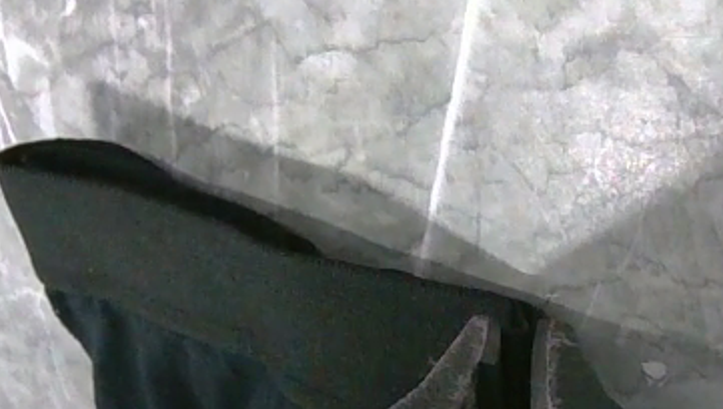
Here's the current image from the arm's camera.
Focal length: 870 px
(1) Could you figure out which of the surface at (x=79, y=207) and the surface at (x=497, y=327) is farther away? Tell me briefly.
Solution: the surface at (x=79, y=207)
(2) Straight-line distance, the surface at (x=163, y=51) to the surface at (x=497, y=327)? Tell me briefly.
Solution: Close to 102 mm.
(3) please estimate depth for the surface at (x=163, y=229)
Tell me briefly.
Solution: Looks like 218 mm.
(4) Quick one: depth of the surface at (x=287, y=115)? Tell me briefly.
Solution: I'd say 178 mm.
